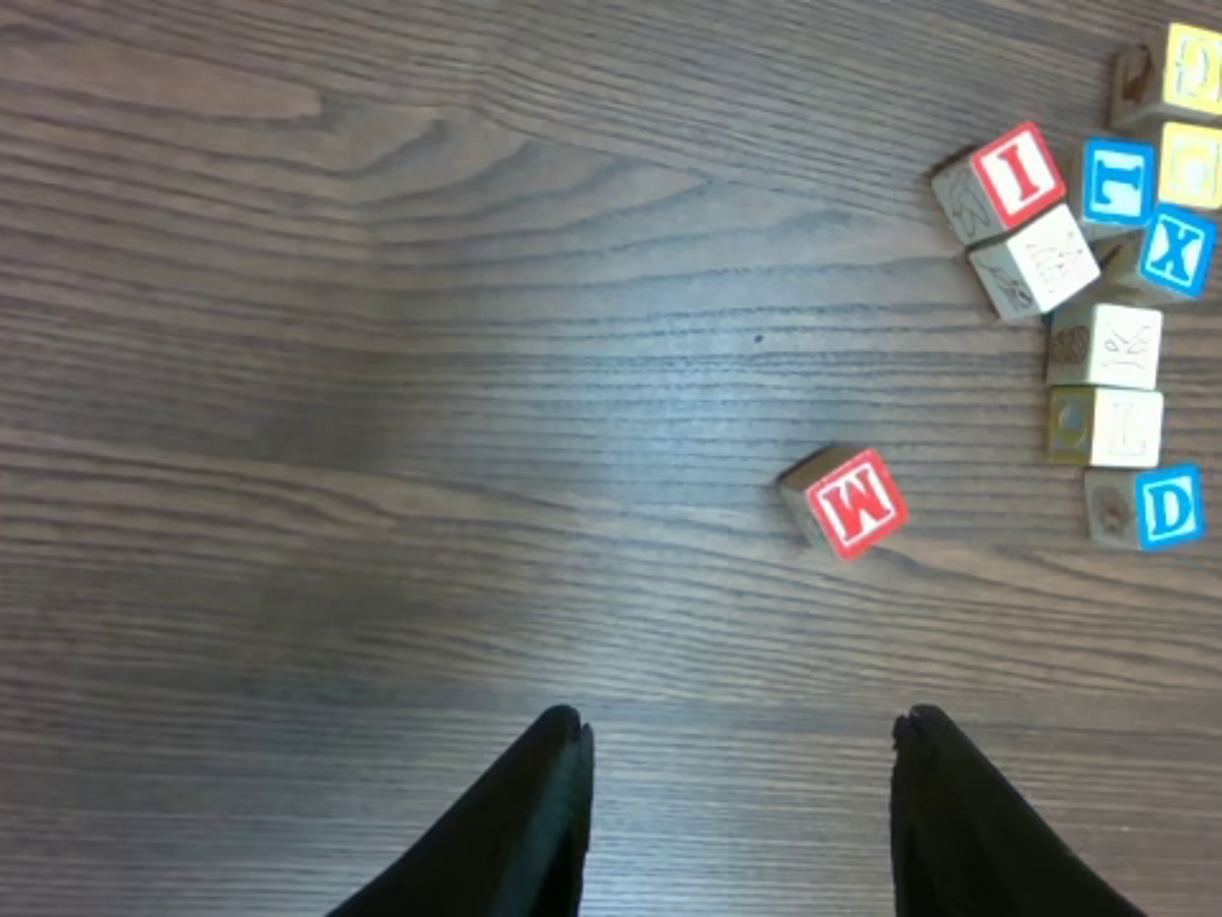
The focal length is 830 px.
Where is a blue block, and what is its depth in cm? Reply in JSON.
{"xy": [1177, 250], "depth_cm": 31.3}
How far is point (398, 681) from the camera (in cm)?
28.5
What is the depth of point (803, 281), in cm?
31.0
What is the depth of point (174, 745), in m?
0.270
